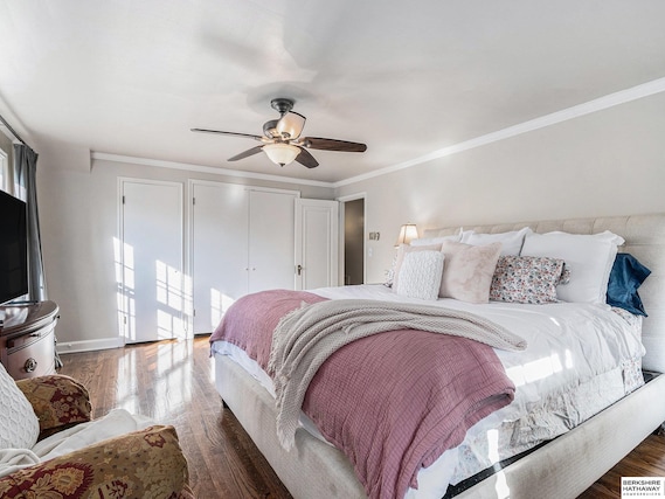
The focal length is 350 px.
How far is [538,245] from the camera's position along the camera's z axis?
2.55 m

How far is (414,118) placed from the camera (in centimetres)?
295

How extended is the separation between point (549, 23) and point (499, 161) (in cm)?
167

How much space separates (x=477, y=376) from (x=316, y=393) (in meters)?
0.61

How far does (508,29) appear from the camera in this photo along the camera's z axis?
1.76 meters

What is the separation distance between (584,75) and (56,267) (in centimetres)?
515

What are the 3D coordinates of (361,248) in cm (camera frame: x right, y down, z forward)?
(57, -2, 678)

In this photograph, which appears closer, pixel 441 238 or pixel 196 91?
pixel 196 91

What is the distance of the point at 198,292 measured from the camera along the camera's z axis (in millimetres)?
4677

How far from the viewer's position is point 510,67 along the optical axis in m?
2.12

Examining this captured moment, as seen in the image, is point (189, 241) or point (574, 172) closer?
point (574, 172)

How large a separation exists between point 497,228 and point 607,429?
1.82 meters

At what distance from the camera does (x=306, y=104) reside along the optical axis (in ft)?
8.79

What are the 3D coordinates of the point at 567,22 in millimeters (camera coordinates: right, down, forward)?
(1141, -1100, 1707)

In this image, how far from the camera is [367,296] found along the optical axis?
264 centimetres

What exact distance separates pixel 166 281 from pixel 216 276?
624 mm

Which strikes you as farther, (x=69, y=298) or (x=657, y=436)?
(x=69, y=298)

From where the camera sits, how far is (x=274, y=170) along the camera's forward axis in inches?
191

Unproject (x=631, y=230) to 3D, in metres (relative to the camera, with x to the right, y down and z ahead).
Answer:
(1.99, -0.12, 2.34)

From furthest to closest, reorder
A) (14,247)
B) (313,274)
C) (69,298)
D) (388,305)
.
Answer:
(313,274)
(69,298)
(14,247)
(388,305)

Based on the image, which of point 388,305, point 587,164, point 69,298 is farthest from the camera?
point 69,298

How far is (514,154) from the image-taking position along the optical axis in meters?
3.16

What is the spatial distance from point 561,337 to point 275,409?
139cm
